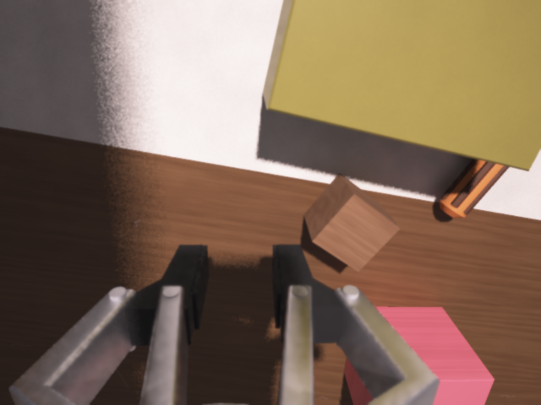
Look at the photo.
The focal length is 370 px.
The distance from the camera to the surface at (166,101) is 16.6cm.
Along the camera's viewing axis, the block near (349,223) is 16.3cm out.
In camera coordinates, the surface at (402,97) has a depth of 12.2cm.
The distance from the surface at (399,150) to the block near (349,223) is 4.8cm.
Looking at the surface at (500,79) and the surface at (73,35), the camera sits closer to the surface at (500,79).
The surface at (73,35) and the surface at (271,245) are 13.2cm apart.
